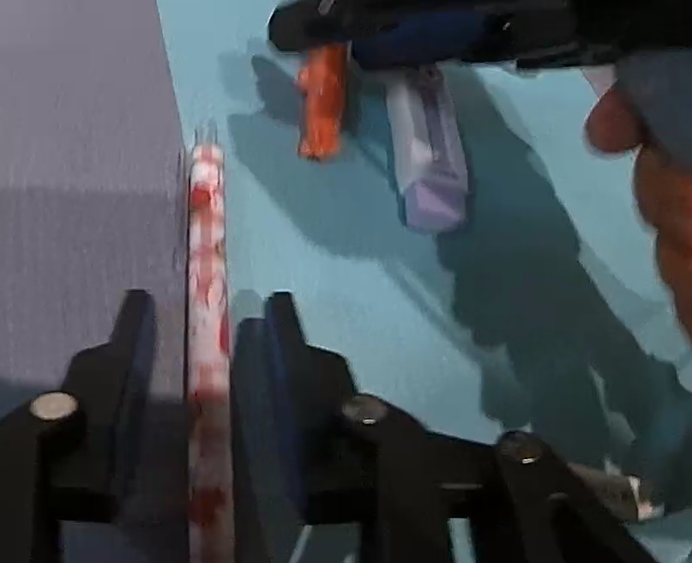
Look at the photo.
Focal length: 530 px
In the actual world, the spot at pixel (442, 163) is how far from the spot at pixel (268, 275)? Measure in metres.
~0.072 m
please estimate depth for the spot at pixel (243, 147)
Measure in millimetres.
163 mm from the camera.
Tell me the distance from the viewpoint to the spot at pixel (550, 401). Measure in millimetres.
I'd say 170 mm.
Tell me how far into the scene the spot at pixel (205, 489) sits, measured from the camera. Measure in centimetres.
Maybe 10.8 cm.
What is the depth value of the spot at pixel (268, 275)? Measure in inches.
It's about 5.8 in away.
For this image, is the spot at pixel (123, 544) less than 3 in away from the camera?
nope
